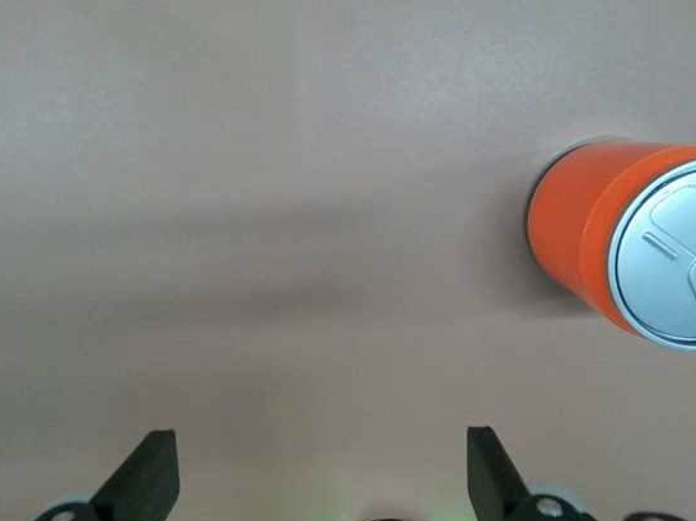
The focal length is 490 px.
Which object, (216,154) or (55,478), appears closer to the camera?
(216,154)

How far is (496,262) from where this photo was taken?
61.5 cm

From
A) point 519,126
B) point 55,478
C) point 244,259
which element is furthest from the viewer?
point 55,478

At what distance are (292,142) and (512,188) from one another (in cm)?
27.2

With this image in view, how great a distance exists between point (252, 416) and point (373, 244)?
30.0 centimetres

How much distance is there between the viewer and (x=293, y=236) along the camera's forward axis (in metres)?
0.626

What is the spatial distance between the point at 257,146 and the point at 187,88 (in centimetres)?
10.7

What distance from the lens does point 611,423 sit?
658 mm

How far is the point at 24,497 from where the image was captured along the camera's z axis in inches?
29.88

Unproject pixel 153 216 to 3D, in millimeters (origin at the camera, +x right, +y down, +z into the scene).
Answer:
(-249, -56, 631)

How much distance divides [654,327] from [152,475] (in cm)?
42.0

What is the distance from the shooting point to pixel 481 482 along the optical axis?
0.444 feet

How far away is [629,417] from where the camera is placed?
2.146 ft

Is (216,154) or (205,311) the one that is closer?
(216,154)

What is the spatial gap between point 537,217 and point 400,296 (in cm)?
19.3

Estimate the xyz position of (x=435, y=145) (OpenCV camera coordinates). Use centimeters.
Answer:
(10.5, -13.8, 58.5)

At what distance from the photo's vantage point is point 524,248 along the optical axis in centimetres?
60.8

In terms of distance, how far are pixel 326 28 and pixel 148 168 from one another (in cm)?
27.6

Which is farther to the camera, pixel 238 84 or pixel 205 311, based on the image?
pixel 205 311

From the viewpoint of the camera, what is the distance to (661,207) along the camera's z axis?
38.8 cm

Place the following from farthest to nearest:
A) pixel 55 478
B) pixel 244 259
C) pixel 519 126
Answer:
1. pixel 55 478
2. pixel 244 259
3. pixel 519 126

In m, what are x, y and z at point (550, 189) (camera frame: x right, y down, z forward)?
(0.224, -0.078, 0.540)

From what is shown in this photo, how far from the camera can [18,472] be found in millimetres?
747
